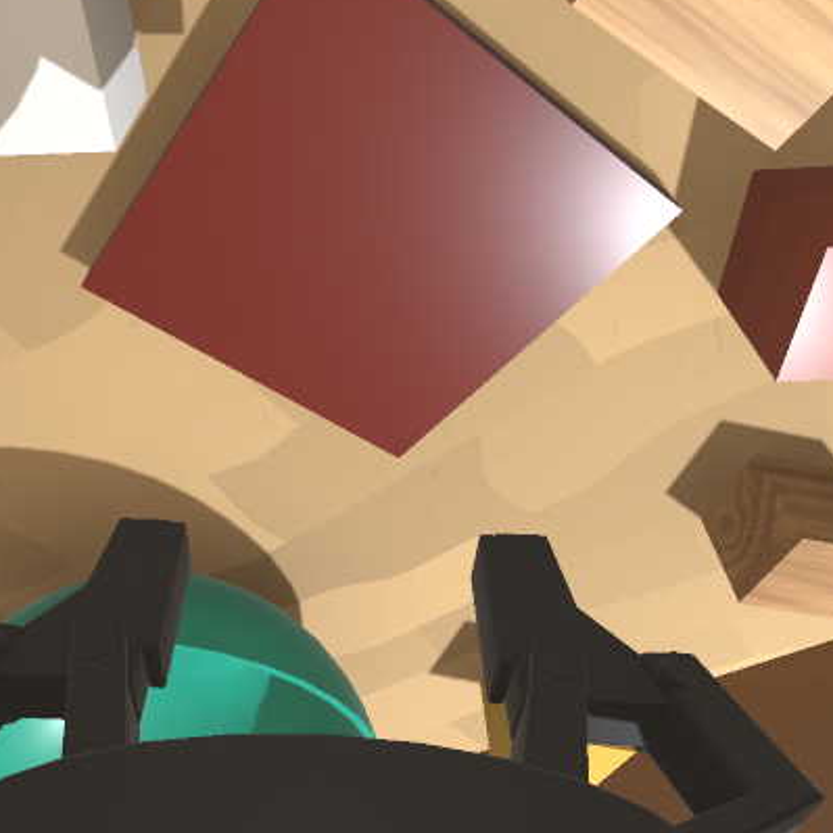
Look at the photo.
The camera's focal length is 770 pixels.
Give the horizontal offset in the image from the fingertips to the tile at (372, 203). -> Just about 0.7 cm right.
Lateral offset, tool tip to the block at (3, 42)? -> My estimate is 6.1 cm left.
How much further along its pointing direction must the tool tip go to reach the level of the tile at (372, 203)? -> Something like 8.3 cm.
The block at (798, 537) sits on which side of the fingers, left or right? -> Hmm, right.
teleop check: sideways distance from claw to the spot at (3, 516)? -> Something like 11.6 cm left.
